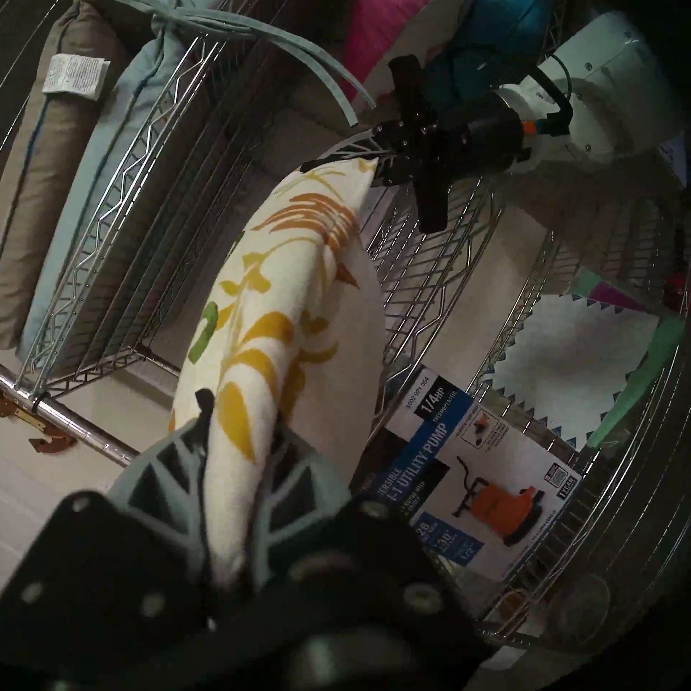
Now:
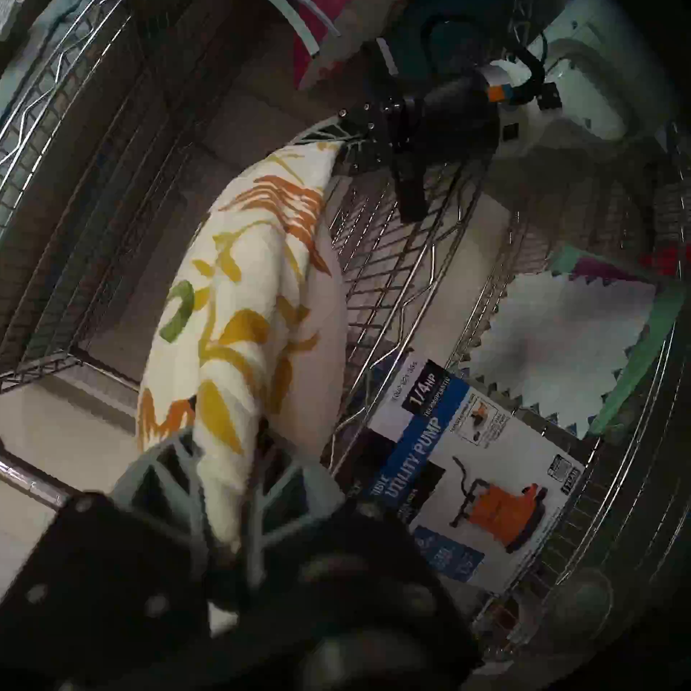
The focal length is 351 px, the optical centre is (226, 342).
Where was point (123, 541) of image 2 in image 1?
on the gripper
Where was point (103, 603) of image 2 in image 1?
on the gripper
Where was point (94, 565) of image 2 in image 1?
on the gripper
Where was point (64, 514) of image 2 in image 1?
on the gripper
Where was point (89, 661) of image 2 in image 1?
on the gripper
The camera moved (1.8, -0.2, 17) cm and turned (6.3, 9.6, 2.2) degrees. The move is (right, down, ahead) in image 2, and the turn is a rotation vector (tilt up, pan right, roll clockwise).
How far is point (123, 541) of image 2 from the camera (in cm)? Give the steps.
In image 1: it moves with the camera, so can't triangulate
Depth ≈ 6.6 cm
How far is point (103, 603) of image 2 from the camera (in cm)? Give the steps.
In image 1: it moves with the camera, so can't triangulate
Depth ≈ 5.2 cm
